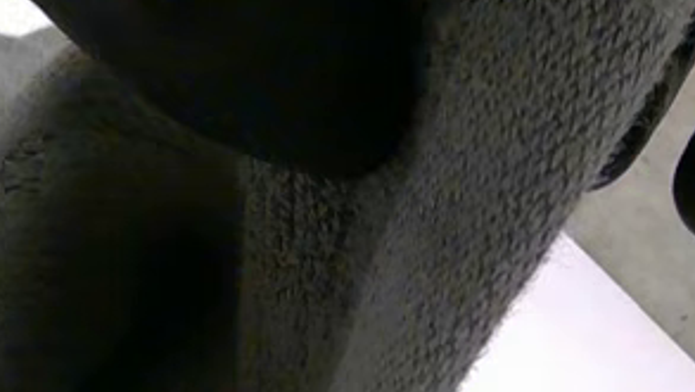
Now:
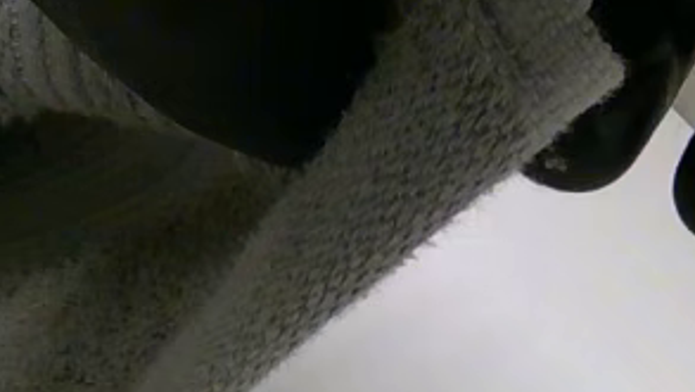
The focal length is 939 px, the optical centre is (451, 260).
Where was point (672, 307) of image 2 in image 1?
[484, 357]
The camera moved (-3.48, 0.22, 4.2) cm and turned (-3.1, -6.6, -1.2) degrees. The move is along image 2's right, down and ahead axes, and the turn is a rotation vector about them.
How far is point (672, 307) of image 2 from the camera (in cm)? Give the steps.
Same point in image 1: (484, 357)
Lens distortion: small
With the camera's turn undone = (484, 357) rotated by (3.1, 6.6, 1.2) degrees = (591, 308)
Shift in x = 591 - 672 = -81 px
Pixels from centre = 591 - 451 = 140 px
Depth = (focal length * move right - pixels from centre * move ahead) / shift = (939 * (-3.48) - 140 * 4.2) / (-81) = (-3267.72 - 588) / (-81) = -3855.72 / (-81) = 47.6 cm
